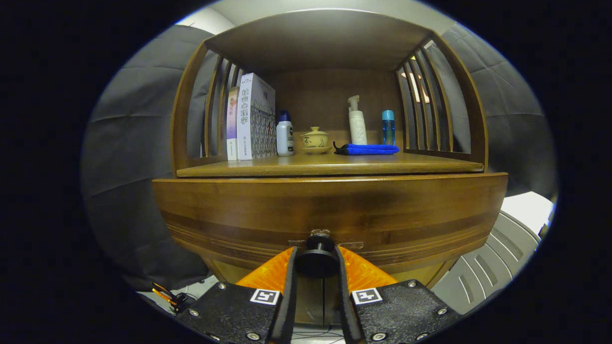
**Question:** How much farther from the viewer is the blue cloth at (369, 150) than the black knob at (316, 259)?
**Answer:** 9.0 inches

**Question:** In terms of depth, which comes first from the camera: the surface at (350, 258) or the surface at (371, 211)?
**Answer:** the surface at (350, 258)

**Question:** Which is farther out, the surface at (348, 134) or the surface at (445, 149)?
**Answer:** the surface at (348, 134)

